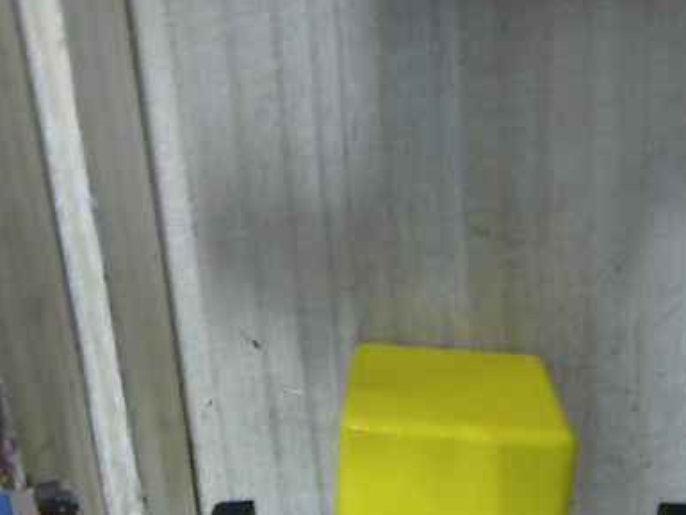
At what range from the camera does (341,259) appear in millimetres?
214

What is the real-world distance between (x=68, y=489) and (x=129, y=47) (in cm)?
10.3

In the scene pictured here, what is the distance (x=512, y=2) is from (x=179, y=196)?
9.5 centimetres

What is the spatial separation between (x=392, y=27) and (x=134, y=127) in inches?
2.63

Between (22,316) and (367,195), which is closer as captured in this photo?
(22,316)

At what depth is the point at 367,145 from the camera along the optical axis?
20.7cm

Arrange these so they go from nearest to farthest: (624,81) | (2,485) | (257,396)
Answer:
(2,485)
(624,81)
(257,396)

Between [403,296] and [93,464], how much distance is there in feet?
0.279

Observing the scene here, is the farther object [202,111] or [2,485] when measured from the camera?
[202,111]

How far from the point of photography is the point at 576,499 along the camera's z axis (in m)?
0.226

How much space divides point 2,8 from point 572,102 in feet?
0.419

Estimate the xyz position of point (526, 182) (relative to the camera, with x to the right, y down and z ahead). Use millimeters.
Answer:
(46, -19, 206)

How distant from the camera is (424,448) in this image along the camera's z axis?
0.563 ft

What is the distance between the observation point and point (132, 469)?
0.191m

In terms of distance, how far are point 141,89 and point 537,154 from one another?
99mm

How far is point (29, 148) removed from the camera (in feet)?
0.546

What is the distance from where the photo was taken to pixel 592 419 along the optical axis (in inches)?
8.65

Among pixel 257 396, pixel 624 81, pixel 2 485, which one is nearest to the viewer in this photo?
pixel 2 485

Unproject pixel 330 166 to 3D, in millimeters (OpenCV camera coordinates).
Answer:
(-3, -23, 209)

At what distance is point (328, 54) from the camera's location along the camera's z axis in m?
0.203

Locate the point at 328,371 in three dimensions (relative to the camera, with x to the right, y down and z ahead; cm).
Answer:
(-0.4, 3.1, 22.1)

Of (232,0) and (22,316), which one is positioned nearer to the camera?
(22,316)

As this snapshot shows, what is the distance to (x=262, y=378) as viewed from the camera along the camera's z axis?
8.78 inches
